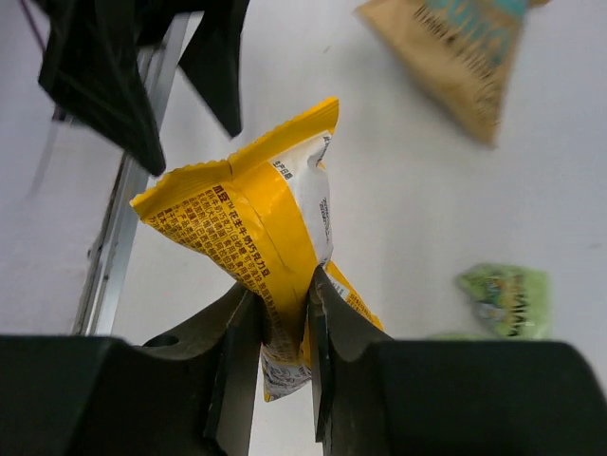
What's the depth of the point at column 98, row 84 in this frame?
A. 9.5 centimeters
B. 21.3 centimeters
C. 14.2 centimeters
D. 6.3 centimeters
B. 21.3 centimeters
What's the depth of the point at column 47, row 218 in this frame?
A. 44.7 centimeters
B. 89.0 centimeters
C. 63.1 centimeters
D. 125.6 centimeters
A. 44.7 centimeters
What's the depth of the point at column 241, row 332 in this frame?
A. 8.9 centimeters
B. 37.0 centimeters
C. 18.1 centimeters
A. 8.9 centimeters
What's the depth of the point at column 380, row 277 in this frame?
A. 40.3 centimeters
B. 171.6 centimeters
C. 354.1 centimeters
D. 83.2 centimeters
A. 40.3 centimeters
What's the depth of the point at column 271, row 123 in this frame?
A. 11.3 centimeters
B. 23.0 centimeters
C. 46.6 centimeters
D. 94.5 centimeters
C. 46.6 centimeters
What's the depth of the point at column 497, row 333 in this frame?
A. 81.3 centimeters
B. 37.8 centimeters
B. 37.8 centimeters
